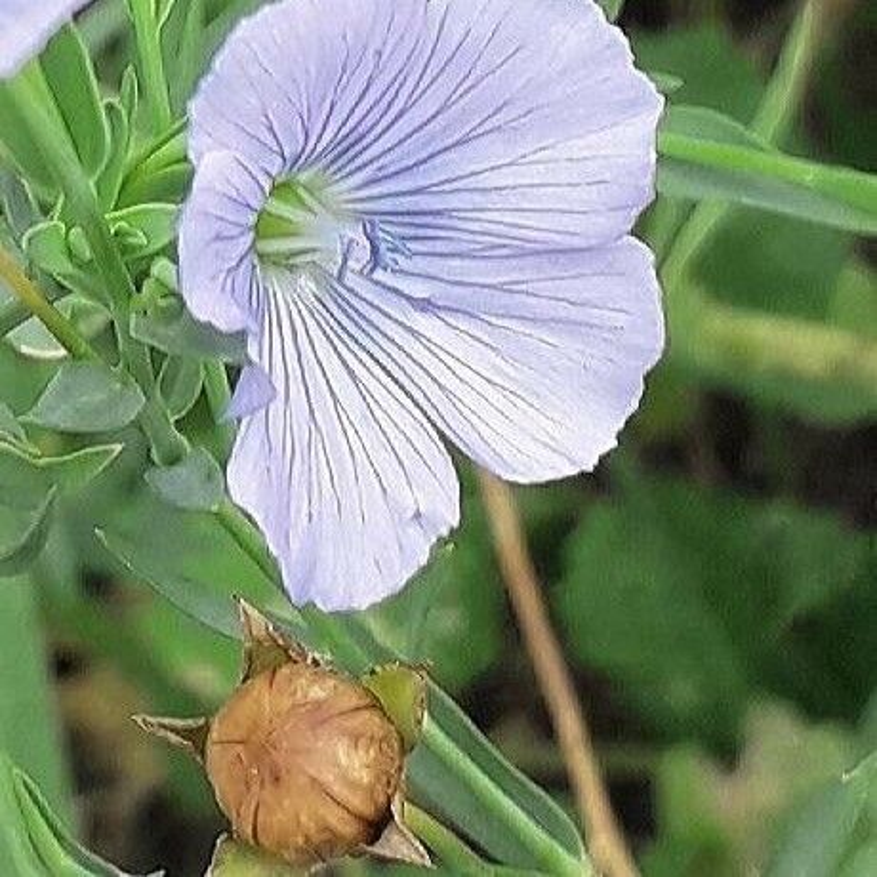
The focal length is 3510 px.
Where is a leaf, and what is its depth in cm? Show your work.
Position in the image: (696, 597)
Edge pixels: (567, 635), (864, 548)
Span in the image = √((864 − 567)² + (635 − 548)²) = 309 px
Physical span ≈ 1.4 cm
Depth = focal length × physical span / span in the image = 3510 × 1.4 / 309 = 15.9 cm
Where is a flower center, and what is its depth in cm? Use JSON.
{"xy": [321, 231], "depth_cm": 10.2}
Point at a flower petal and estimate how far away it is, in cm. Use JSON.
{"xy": [336, 458], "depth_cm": 10.2}
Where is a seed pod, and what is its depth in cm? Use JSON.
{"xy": [309, 754], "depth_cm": 9.8}
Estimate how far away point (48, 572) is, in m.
0.146
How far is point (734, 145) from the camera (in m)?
0.116
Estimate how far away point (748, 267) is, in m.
0.161
